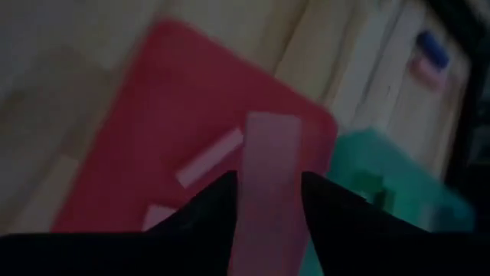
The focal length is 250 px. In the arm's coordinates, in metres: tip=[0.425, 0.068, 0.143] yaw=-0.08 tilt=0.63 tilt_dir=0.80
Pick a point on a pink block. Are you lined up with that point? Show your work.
Pink block: pixel (269, 165)
Going straight down, the gripper lands at: (271, 181)
Offset right in the picture ≈ -0.003 m
Offset up in the picture ≈ 0.007 m
Picture right, in the arm's axes = (cos(yaw), sin(yaw)) = (cos(-0.08), sin(-0.08)) = (0.997, -0.080)
Picture up, in the arm's axes = (-sin(yaw), cos(yaw)) = (0.080, 0.997)
Move = offset right × picture right + offset up × picture up = -0.003 × (0.997, -0.080) + 0.007 × (0.080, 0.997) = (-0.002, 0.007) m
New position = tip + move = (0.425, 0.068) + (-0.002, 0.007) = (0.423, 0.075) m
Distance to move = √((-0.002)² + 0.007²) = 0.007 m
Lined up (within 0.02 m)? 0.007 < 0.02, so yes
